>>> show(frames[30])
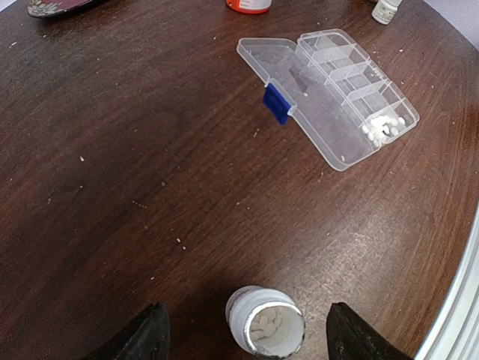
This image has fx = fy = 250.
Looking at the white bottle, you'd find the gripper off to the left in this shot.
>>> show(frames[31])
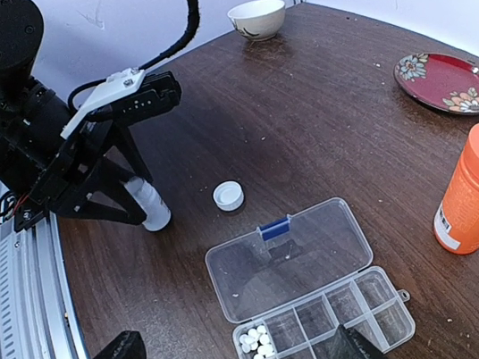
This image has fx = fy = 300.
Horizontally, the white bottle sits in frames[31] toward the left.
